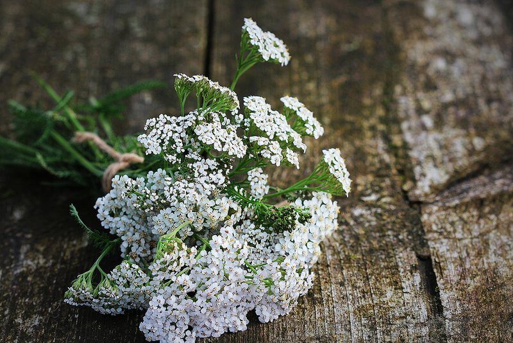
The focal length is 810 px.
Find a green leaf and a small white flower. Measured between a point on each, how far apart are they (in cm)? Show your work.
Green leaf: at (92, 234), depth ~ 49.4 cm
Small white flower: at (266, 43), depth ~ 50.5 cm
Gap across the image ~ 15.8 cm
Depth gap = 50.5 - 49.4 = 1.1 cm
Distance = sqrt(gap across the image**2 + depth gap**2) = sqrt(15.8**2 + 1.1**2) = 15.8 cm
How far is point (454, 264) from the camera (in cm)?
54.4
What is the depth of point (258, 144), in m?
0.479
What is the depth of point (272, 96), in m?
0.707
